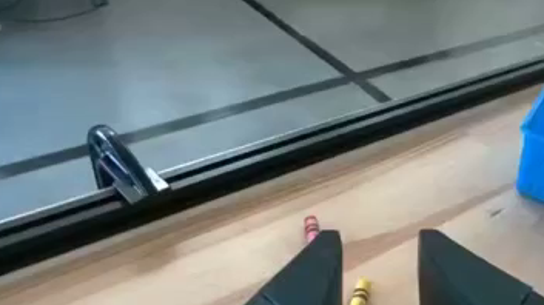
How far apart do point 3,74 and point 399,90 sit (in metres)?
1.698

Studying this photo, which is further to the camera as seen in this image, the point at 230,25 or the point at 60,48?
the point at 230,25

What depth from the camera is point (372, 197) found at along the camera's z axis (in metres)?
0.343

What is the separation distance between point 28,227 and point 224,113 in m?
1.760

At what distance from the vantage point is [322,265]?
85 mm

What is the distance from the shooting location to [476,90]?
1.453ft

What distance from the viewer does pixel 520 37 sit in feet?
9.216

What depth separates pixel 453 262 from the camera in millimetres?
84

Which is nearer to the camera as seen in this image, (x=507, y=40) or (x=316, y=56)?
(x=316, y=56)

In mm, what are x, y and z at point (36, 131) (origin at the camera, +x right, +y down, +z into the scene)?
(-837, -73, 1913)

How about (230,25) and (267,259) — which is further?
(230,25)

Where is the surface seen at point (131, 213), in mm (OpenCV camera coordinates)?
(-84, 37, 316)

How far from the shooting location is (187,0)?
119.23 inches

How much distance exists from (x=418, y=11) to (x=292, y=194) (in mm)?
2997

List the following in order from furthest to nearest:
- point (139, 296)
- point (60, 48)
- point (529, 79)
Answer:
point (60, 48) → point (529, 79) → point (139, 296)

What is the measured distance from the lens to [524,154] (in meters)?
0.325

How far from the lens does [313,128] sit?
38.8cm

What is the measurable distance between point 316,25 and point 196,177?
8.550 ft

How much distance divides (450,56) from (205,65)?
49.66 inches

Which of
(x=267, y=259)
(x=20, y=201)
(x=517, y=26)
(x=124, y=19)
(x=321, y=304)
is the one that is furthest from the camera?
(x=517, y=26)

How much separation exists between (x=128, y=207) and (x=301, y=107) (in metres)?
1.816

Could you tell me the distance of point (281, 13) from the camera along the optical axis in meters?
2.946

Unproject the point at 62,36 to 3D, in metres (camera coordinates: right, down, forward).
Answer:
(-0.997, -0.559, 2.567)
